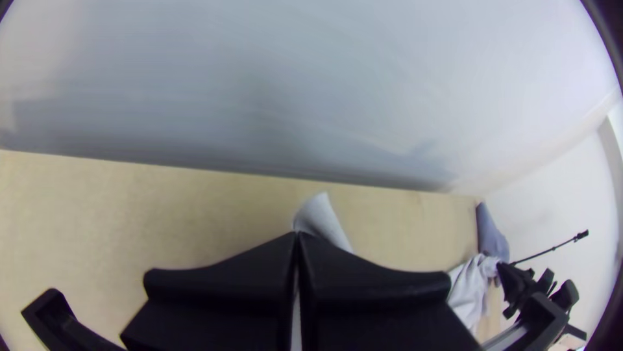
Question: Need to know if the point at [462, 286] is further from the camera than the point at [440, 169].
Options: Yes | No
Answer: No

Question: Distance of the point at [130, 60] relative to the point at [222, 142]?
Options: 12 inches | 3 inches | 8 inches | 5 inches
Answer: 8 inches

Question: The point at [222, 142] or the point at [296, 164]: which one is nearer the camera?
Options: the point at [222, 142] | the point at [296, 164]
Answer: the point at [222, 142]

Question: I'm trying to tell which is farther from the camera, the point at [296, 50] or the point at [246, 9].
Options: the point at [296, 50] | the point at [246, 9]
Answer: the point at [296, 50]

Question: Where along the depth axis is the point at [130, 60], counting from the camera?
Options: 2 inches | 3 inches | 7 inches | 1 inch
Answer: 7 inches

